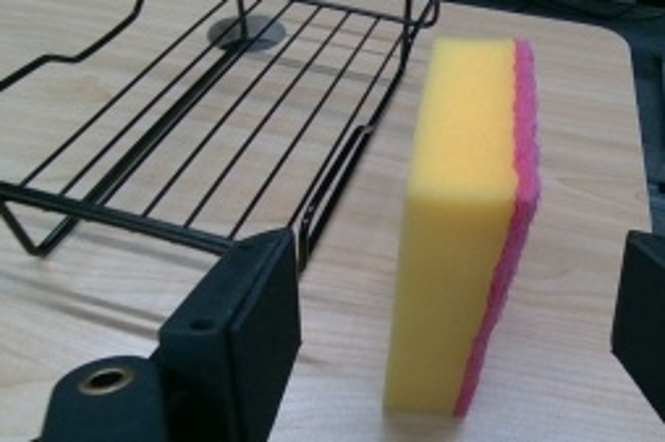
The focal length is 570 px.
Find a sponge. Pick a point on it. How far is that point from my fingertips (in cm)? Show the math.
Where the fingertips would meet: at (454, 294), depth ~ 11.2 cm
Sponge: at (469, 197), depth ~ 12.3 cm
Forward = object depth - fingertip depth = 12.3 - 11.2 = 1.1 cm
Right of the fingertips ~ 0.4 cm
Down from the fingertips ~ -2.0 cm
Distance = sqrt(forward**2 + right**2 + down**2) = sqrt(1.1**2 + 0.4**2 + (-2.0)**2) = 2.3 cm
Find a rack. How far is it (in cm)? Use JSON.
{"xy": [200, 153], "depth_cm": 28.9}
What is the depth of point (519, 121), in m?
0.14
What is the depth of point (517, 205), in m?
0.12
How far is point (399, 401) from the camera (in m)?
0.20
